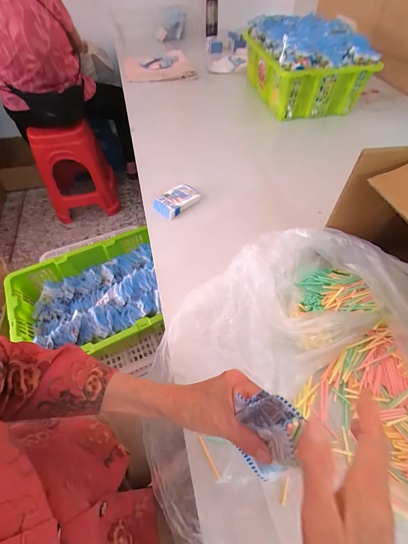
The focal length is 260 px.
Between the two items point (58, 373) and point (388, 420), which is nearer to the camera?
point (58, 373)

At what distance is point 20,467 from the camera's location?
0.23 meters

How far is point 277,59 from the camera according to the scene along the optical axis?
2.857 feet

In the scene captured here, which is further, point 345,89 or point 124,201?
point 124,201

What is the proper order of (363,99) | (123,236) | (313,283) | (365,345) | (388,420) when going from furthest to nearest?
(363,99) > (123,236) > (313,283) > (365,345) > (388,420)

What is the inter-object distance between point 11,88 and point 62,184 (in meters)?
0.68

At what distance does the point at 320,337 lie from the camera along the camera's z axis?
40.8cm

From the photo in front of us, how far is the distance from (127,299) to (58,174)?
127.1 centimetres

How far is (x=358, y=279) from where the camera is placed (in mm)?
473

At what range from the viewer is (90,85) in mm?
1105

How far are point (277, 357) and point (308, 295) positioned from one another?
0.416 ft

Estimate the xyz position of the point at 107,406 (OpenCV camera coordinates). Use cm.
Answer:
(-11.5, 16.1, 31.2)

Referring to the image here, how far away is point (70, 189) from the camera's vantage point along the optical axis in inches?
65.10

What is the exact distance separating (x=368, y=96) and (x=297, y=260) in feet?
3.36

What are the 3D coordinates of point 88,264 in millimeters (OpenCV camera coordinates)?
(-381, -24, 863)

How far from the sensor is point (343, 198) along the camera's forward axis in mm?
432

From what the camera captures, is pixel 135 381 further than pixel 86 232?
No

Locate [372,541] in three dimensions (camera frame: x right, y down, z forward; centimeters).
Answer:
(10.1, 16.1, 15.6)

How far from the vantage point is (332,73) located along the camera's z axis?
83.6 cm

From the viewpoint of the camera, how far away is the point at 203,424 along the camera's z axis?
0.28 metres

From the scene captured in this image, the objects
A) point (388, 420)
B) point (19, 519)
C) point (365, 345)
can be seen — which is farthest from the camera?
point (365, 345)

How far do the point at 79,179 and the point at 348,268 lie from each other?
1.62 m

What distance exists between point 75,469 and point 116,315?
39.1cm
